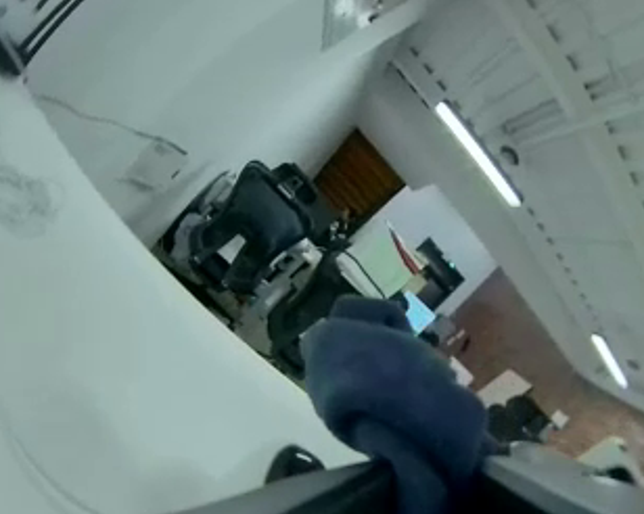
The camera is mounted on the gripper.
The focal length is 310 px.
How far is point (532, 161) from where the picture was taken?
About 8.4 feet.
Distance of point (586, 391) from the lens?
About 11.9 feet.
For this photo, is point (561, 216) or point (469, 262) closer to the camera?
Point (561, 216).
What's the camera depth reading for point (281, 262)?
About 7.2 feet.
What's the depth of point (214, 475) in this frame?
About 0.8 feet.
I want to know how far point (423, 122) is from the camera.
About 11.2 feet.
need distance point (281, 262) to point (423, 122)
About 8.0 feet.
